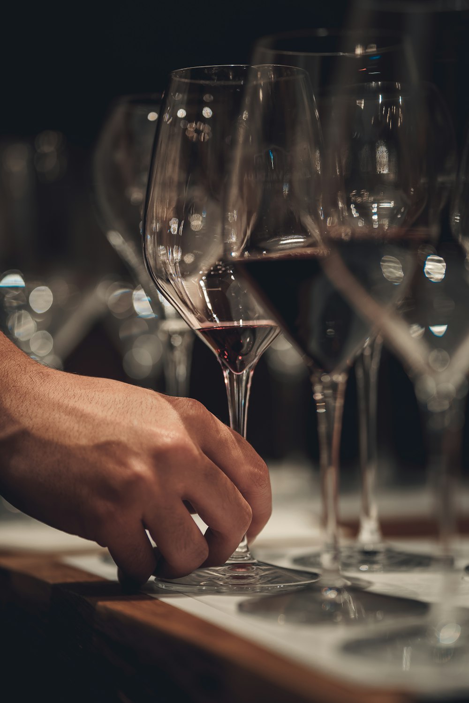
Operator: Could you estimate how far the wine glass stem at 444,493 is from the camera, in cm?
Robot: Around 50.7 centimetres
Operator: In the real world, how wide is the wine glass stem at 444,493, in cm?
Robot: Around 0.8 centimetres
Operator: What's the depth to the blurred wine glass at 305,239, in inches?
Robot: Around 23.4 inches
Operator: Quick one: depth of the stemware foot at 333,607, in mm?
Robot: Around 557 millimetres
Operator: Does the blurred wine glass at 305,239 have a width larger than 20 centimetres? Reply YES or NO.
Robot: NO
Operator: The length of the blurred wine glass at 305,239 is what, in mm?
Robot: Around 241 millimetres
